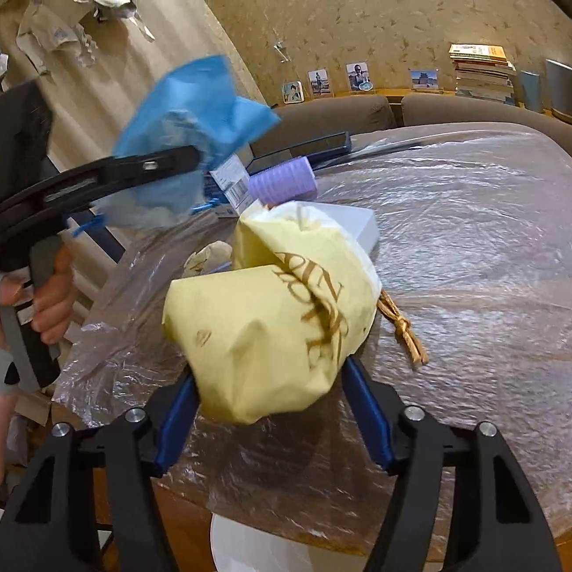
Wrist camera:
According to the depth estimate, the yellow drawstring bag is 0.097 meters from the camera.
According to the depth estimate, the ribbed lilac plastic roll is 0.262 meters from the camera.
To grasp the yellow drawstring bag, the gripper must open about 0.063 meters.
